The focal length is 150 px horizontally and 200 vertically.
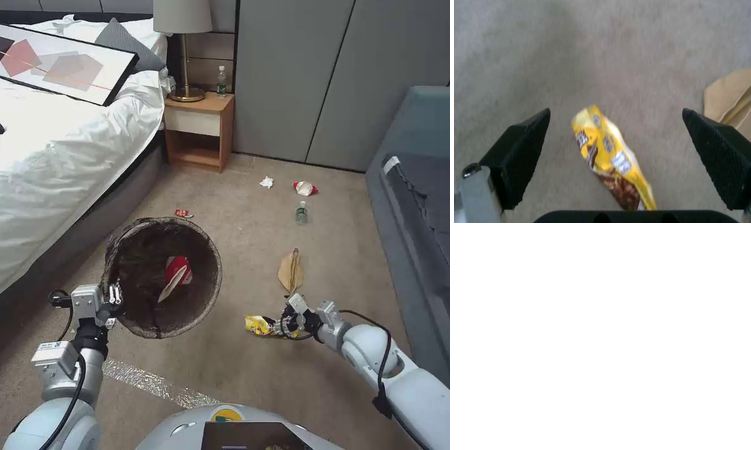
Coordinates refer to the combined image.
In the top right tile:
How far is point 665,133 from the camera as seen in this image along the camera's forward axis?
28.7 cm

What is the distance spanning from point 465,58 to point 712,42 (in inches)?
21.46

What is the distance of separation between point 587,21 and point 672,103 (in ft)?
0.764

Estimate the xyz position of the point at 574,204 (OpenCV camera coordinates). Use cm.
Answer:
(-4.7, 11.8, 25.4)

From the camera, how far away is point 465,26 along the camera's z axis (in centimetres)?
34.7

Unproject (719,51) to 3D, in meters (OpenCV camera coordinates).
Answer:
(0.264, -0.101, 0.337)

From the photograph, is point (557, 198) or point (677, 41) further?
point (677, 41)

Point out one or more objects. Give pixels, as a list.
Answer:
- yellow snack wrapper (611,156)
- brown paper bag (729,96)

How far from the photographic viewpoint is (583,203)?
0.254 meters

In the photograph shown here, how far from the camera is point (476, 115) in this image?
28.6 cm

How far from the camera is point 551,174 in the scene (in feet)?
0.876

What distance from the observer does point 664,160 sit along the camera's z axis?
0.903ft

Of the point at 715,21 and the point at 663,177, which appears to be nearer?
the point at 663,177

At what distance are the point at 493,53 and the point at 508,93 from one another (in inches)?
3.46

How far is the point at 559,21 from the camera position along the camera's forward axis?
1.155 ft

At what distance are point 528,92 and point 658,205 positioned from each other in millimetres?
291

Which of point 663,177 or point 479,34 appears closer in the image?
point 663,177

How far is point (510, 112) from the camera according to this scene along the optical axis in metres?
0.294
